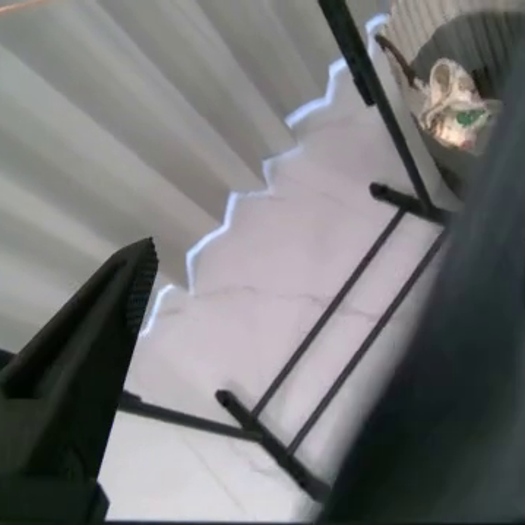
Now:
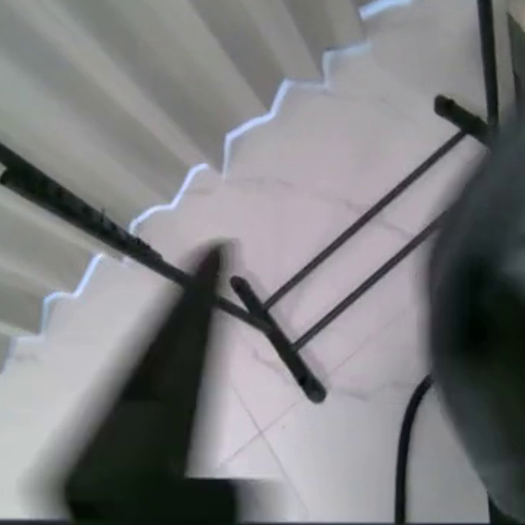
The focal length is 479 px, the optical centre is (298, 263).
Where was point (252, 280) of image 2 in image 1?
[237, 390]
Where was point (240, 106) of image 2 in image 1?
[195, 226]
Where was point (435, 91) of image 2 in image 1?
[368, 179]
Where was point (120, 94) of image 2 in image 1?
[79, 241]
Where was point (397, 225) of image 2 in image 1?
[361, 310]
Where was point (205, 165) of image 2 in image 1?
[171, 286]
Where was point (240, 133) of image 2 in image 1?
[199, 249]
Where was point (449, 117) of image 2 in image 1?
[387, 201]
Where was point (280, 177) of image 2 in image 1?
[244, 284]
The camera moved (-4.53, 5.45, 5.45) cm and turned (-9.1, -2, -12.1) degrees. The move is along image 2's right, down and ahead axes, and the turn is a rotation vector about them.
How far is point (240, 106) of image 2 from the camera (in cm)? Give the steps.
In image 1: (195, 226)
Lens distortion: small
With the camera's turn undone = (195, 226) rotated by (9.1, 2, 12.1) degrees = (228, 129)
Shift in y = 129 − 106 = 23 px
Pixels from centre = 129 − 263 = -134 px
Depth = (focal length × move down − pixels from centre × move ahead) / shift = (479 × 5.45 − (-134) × 5.45) / 23 = (2610.55 − (-730.3)) / 23 = 3340.85 / 23 = 145.3 cm
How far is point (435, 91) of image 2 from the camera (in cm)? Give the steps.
In image 1: (368, 179)
Lens distortion: small
With the camera's turn undone = (368, 179) rotated by (9.1, 2, 12.1) degrees = (413, 117)
Shift in y = 117 − 91 = 26 px
Pixels from centre = 117 − 263 = -146 px
Depth = (focal length × move down − pixels from centre × move ahead) / shift = (479 × 5.45 − (-146) × 5.45) / 26 = (2610.55 − (-795.7)) / 26 = 3406.25 / 26 = 131.0 cm
